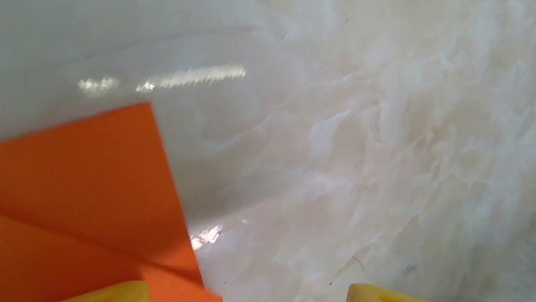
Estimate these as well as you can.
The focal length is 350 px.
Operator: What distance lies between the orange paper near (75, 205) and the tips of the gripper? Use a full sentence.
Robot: The Euclidean distance from the gripper fingertips to the orange paper near (75, 205) is 5.0 centimeters.
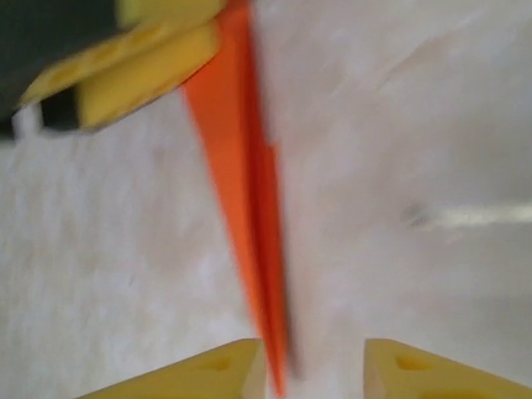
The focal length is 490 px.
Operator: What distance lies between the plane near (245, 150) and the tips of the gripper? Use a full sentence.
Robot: The Euclidean distance from the gripper fingertips to the plane near (245, 150) is 11.0 centimeters.
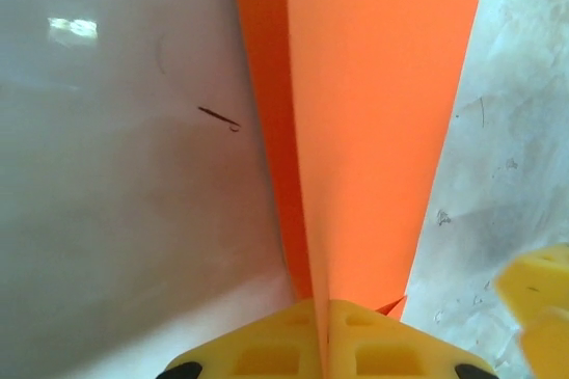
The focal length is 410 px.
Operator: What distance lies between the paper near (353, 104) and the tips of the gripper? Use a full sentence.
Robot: The Euclidean distance from the gripper fingertips to the paper near (353, 104) is 5.5 centimeters.
